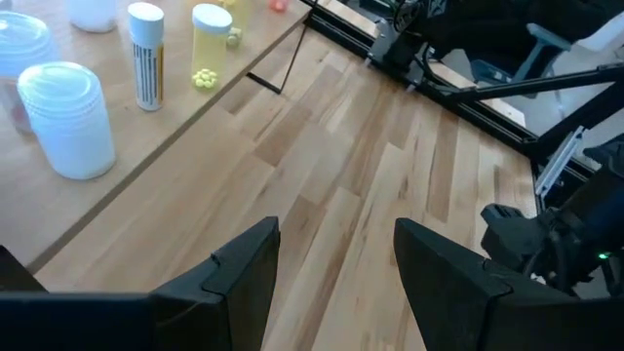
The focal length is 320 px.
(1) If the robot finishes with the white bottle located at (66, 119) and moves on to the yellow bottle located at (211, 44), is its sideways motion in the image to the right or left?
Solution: right
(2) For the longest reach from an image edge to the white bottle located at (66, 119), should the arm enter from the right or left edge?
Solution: right
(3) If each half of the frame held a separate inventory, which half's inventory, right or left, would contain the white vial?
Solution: left
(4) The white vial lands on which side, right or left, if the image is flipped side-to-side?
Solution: right
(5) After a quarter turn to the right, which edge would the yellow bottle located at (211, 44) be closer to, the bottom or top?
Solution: top
